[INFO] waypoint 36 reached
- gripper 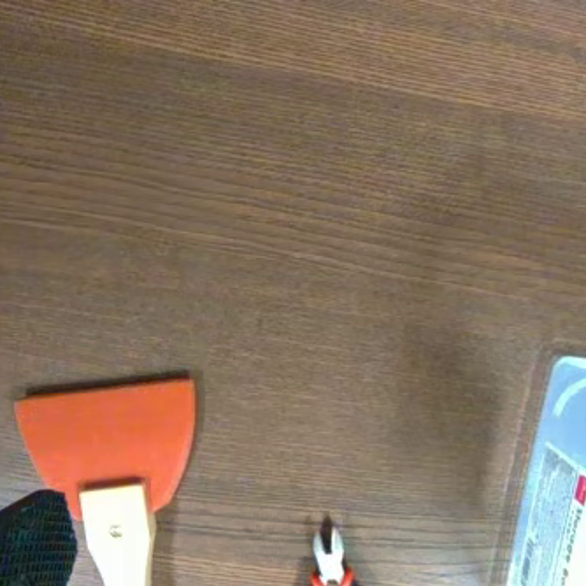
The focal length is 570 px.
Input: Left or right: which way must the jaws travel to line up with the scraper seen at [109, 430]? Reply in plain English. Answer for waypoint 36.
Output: In the photo, the scraper seen at [109, 430] is found to the left of the gripper.
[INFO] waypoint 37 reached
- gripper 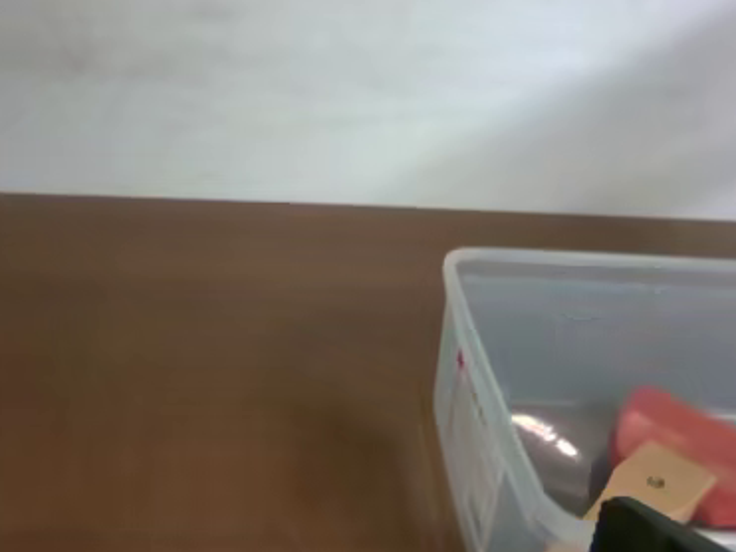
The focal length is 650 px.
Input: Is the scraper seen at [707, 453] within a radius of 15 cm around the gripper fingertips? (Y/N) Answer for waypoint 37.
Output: N.
